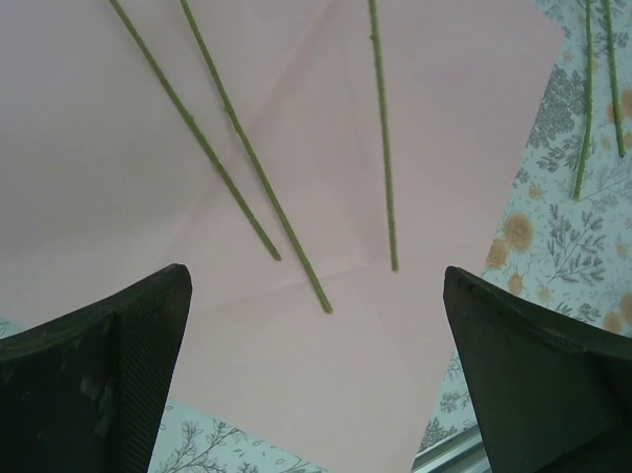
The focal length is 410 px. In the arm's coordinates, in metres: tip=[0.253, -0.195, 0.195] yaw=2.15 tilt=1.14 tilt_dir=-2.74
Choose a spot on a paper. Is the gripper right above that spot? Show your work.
Paper: at (102, 192)
Going straight down, the gripper lands at: (232, 299)
Error right in the picture ≈ -0.099 m
Error up in the picture ≈ 0.074 m
Picture right, in the arm's axes = (cos(yaw), sin(yaw)) = (cos(2.15), sin(2.15)) = (-0.547, 0.837)
Picture up, in the arm's axes = (-sin(yaw), cos(yaw)) = (-0.837, -0.547)
Move = error right × picture right + error up × picture up = -0.099 × (-0.547, 0.837) + 0.074 × (-0.837, -0.547) = (-0.008, -0.123) m
New position = tip + move = (0.253, -0.195) + (-0.008, -0.123) = (0.245, -0.318) m
Distance to move = √((-0.008)² + (-0.123)²) = 0.123 m
Lined up (within 0.02 m)? 0.123 ≥ 0.02, so no
